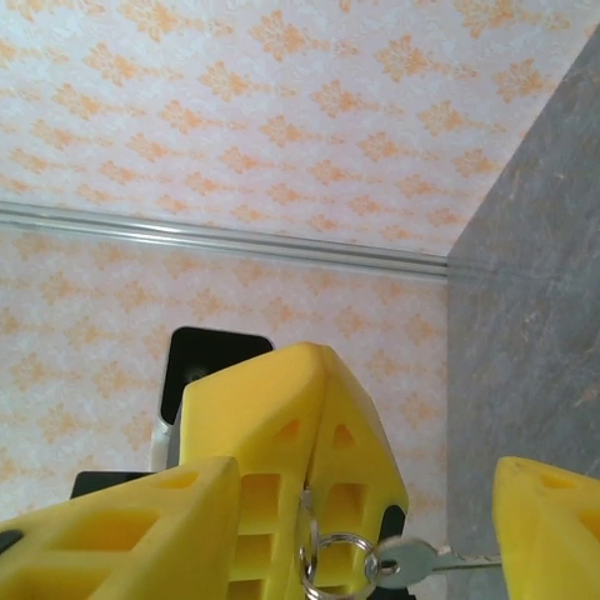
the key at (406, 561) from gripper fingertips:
3 cm
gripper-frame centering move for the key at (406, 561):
right by 1 cm; down by 3 cm
